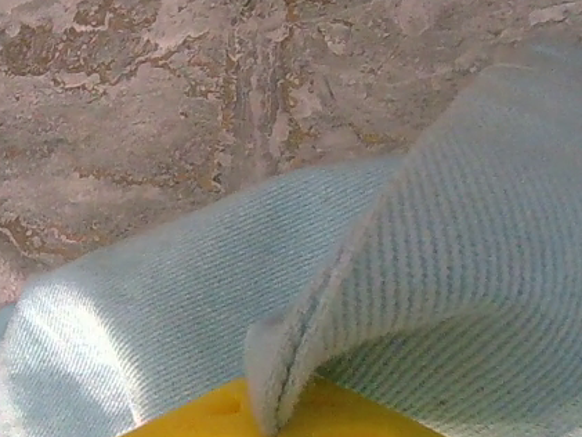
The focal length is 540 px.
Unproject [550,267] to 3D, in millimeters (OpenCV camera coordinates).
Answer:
(46, 9, 97)

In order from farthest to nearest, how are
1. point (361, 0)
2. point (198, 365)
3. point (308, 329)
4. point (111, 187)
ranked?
point (111, 187) → point (361, 0) → point (198, 365) → point (308, 329)

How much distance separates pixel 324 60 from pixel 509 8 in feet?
0.22

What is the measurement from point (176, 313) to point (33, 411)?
0.06 meters

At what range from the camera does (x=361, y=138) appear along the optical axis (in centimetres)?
20.4

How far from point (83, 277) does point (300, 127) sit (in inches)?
3.96

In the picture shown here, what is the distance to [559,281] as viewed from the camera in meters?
0.10

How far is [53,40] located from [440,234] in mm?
238

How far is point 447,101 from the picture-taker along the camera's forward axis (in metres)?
0.19

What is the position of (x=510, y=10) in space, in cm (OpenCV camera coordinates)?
(7.6, -7.2, 18.6)

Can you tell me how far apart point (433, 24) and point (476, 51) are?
0.02 m

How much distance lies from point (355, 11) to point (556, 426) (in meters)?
0.16

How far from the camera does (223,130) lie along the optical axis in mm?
225

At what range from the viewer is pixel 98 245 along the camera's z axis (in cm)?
24.7

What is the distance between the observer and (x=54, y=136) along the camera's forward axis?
0.846 feet

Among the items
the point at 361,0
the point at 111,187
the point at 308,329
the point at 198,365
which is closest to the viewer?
the point at 308,329

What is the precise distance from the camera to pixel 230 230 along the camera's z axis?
14.5 cm

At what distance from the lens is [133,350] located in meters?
0.14

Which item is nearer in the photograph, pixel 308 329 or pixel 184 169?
pixel 308 329

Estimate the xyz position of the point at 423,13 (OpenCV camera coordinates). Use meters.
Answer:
(0.048, -0.075, 0.196)

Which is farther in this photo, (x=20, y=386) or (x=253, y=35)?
(x=253, y=35)

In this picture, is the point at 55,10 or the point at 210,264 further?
the point at 55,10

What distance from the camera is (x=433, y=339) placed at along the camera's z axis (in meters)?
0.09
